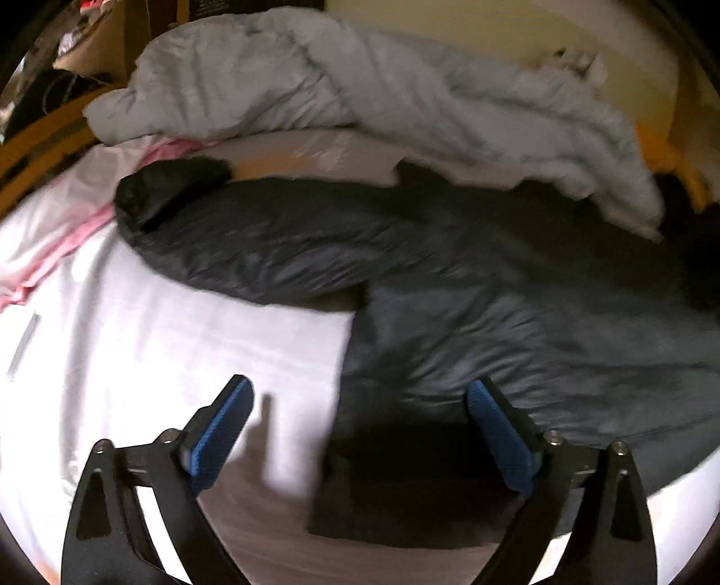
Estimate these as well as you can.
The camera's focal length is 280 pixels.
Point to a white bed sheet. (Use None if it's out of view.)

[158, 342]

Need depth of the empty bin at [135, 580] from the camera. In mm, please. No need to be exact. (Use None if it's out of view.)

None

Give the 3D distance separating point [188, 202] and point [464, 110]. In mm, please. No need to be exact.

430 mm

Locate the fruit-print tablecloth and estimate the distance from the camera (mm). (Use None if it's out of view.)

None

